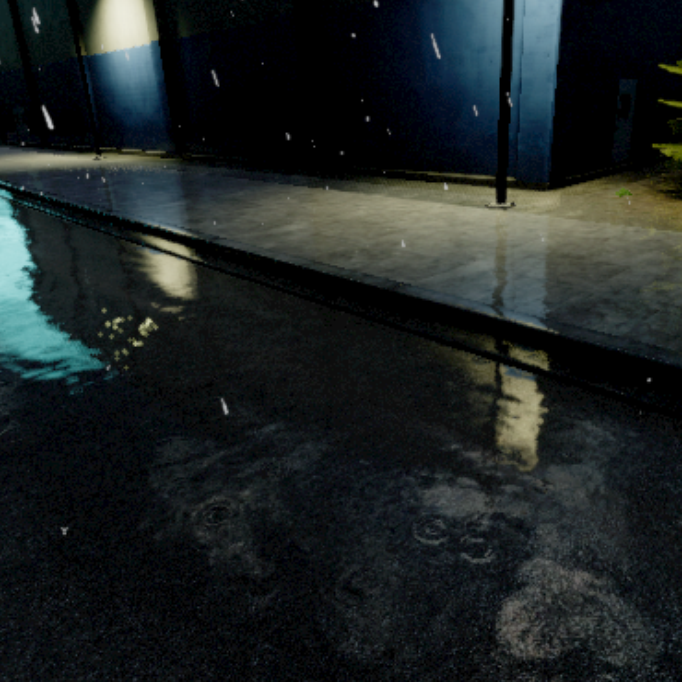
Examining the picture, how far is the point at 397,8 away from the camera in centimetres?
1736

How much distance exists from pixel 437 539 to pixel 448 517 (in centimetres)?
22

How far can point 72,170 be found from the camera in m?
23.8

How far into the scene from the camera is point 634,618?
9.79 feet

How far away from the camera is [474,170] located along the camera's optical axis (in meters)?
17.0

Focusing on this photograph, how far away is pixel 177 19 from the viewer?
2631 centimetres

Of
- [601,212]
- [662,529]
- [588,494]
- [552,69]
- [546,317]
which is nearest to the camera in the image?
[662,529]

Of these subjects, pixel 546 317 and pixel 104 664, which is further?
pixel 546 317

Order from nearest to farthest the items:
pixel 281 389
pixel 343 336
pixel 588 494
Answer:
pixel 588 494 → pixel 281 389 → pixel 343 336

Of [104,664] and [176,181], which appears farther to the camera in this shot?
[176,181]

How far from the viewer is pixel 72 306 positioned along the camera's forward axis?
330 inches

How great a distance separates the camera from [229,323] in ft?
24.3

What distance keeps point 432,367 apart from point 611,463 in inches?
81.4

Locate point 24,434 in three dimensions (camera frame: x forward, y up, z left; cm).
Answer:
(519, -78, 265)

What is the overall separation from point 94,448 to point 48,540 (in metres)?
1.07

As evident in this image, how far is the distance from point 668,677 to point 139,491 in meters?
3.40

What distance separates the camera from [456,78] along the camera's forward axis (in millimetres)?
16542

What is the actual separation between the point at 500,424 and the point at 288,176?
17.3 meters

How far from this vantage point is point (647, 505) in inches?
148

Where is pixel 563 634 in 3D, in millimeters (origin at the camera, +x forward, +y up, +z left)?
(2934, -1471, -1121)

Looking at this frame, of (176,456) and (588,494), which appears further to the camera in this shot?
(176,456)

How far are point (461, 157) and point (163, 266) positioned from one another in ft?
34.6

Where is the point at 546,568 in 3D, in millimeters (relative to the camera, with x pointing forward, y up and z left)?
(3340, -1298, -1183)
